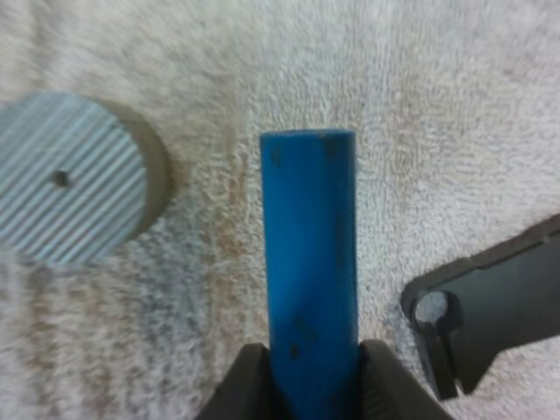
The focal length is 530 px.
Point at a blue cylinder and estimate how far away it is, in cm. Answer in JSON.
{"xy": [308, 164], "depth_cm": 7.9}
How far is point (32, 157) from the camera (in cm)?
15.2
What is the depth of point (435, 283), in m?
0.174
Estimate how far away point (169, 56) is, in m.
0.173
